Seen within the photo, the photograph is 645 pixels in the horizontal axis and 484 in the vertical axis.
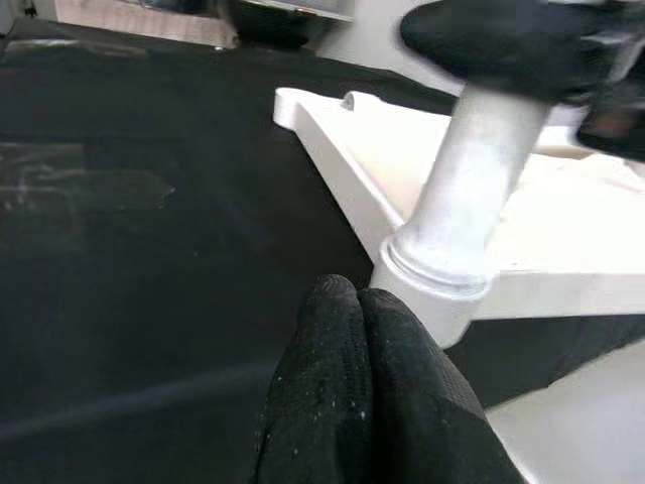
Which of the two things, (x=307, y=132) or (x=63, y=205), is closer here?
(x=63, y=205)

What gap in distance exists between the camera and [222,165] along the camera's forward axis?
0.361 meters

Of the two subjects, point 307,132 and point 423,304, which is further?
point 307,132

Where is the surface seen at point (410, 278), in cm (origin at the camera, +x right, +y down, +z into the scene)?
(3.6, 1.5, 18.6)

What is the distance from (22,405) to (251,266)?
0.418 feet

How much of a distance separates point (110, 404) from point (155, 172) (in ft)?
0.694

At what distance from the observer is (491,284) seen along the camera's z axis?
0.657ft

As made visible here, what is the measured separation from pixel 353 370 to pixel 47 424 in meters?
0.143

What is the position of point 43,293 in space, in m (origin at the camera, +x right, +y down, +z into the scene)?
(-0.137, 0.024, 0.198)

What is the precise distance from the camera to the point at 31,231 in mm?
235

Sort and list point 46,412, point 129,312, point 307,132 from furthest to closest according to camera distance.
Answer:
point 307,132 → point 129,312 → point 46,412

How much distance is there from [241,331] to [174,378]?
4.0cm

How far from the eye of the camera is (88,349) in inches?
7.00

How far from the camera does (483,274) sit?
7.34 inches

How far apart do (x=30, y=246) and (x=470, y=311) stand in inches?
9.08

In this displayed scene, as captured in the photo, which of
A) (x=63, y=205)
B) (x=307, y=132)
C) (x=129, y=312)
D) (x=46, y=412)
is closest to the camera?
(x=46, y=412)

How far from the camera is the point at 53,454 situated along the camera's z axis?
0.484 feet

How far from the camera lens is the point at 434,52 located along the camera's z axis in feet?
0.451

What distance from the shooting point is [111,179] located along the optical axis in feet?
0.995

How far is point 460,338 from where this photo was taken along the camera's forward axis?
21.9 centimetres

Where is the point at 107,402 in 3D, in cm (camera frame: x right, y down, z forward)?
(-8.7, 6.2, 16.1)

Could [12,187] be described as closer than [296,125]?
Yes

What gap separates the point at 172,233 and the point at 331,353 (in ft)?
0.740
